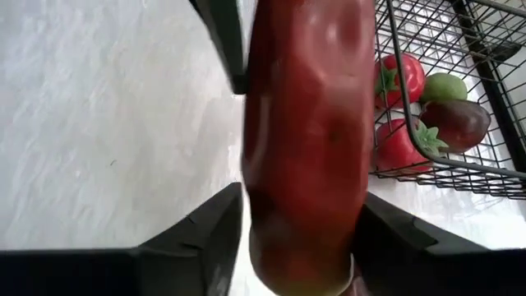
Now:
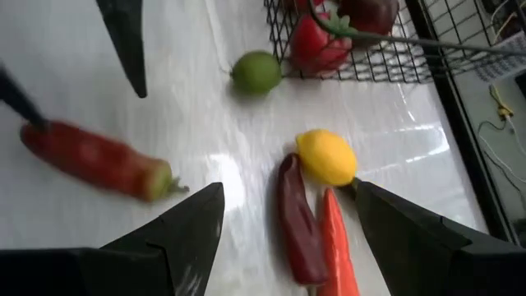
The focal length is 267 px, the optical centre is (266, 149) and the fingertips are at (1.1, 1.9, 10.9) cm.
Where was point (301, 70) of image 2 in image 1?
[377, 166]
